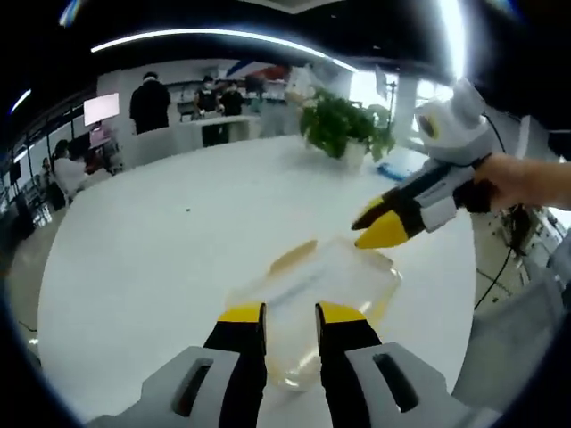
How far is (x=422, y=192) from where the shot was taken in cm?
16.1

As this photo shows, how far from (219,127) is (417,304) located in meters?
4.026

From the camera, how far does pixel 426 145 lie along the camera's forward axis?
5.91 inches

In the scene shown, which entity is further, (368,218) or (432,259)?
(432,259)

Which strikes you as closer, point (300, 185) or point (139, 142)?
point (300, 185)

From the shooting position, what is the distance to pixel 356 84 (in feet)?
13.323

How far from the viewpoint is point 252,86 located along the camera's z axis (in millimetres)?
3640

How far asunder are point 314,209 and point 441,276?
31.1 cm

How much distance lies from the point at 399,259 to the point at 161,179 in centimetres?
72.0

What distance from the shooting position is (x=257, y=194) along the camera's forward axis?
468 millimetres

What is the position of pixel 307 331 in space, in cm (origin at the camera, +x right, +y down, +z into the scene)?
(2.0, 13.8, 19.3)

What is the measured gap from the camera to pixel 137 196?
43.7 cm

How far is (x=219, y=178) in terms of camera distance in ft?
1.806

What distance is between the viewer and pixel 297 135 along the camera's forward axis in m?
1.284

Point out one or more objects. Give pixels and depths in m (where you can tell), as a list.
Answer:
- clear plastic food container (321, 285)
- potted plant (343, 125): 0.557 m
- white table (161, 242): 0.296 m

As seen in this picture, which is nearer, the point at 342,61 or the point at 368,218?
the point at 368,218

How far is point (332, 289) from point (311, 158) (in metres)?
0.644

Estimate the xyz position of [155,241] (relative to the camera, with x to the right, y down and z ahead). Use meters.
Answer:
(-0.261, 0.051, 0.296)
